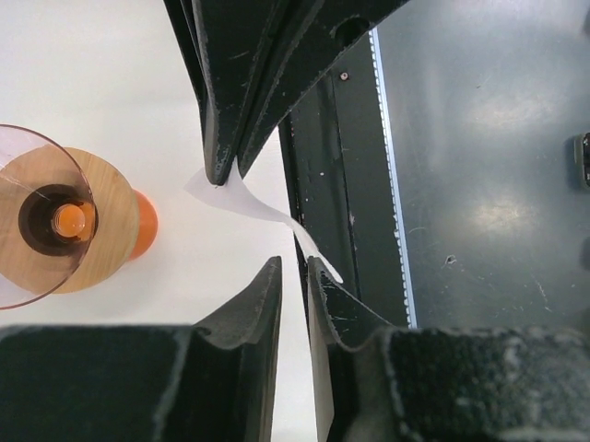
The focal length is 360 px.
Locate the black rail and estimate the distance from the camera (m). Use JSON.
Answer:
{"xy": [322, 166], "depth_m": 0.456}

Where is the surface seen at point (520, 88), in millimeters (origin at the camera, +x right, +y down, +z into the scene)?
(304, -185, 488)

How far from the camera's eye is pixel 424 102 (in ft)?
1.554

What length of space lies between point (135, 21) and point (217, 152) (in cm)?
42.3

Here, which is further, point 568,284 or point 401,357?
point 568,284

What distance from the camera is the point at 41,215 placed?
0.973ft

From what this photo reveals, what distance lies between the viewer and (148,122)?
1.426 ft

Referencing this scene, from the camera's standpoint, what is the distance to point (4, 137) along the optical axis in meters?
0.231

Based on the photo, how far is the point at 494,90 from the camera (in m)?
0.484

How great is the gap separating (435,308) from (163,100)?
43.1 cm

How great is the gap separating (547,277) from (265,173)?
0.404 m

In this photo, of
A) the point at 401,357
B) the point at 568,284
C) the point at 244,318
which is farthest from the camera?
the point at 568,284

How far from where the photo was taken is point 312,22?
0.080 metres

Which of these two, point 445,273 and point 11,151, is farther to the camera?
point 445,273

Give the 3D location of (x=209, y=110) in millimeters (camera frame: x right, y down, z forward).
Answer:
(-27, -34, 108)

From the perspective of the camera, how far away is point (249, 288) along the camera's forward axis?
0.110m

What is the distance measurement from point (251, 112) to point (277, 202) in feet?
1.127

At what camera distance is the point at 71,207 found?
30.9 cm
